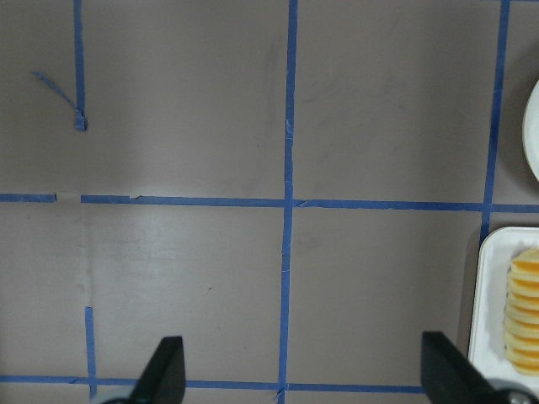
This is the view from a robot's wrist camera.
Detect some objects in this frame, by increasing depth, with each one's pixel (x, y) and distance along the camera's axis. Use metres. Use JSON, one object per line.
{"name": "yellow sliced food", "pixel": [520, 270], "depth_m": 0.450}
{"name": "yellow sliced food", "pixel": [521, 315], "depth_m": 0.451}
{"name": "yellow sliced food", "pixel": [519, 329], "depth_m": 0.454}
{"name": "yellow sliced food", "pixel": [519, 343], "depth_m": 0.457}
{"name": "white rectangular tray", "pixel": [498, 249], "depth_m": 0.472}

